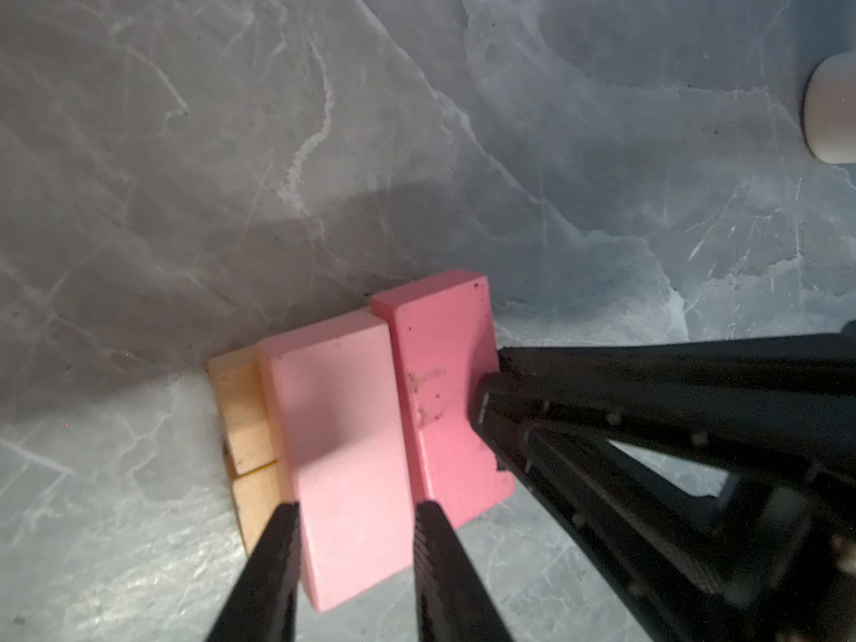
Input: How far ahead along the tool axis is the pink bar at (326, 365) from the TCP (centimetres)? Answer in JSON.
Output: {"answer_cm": 2.5}
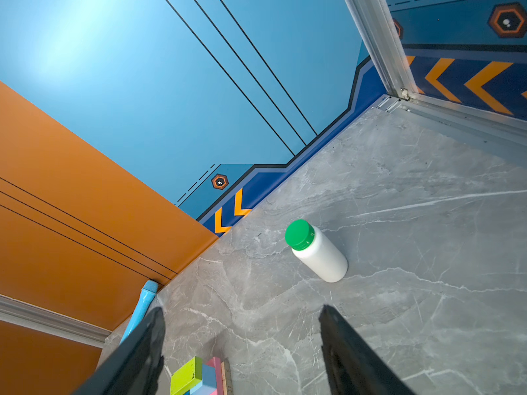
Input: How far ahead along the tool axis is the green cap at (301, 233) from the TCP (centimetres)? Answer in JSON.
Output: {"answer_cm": 18.4}
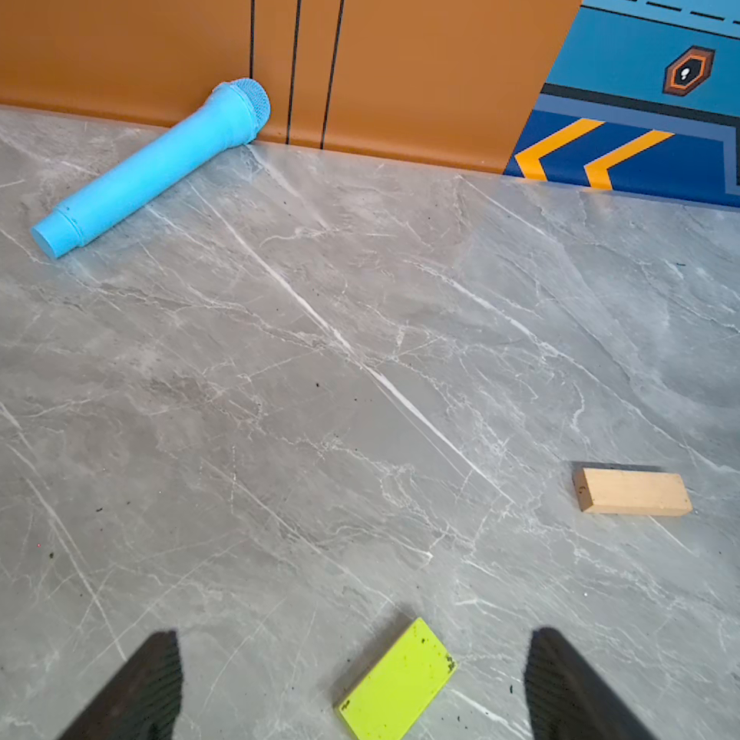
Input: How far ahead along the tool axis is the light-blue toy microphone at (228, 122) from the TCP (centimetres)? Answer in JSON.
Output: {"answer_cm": 42.4}
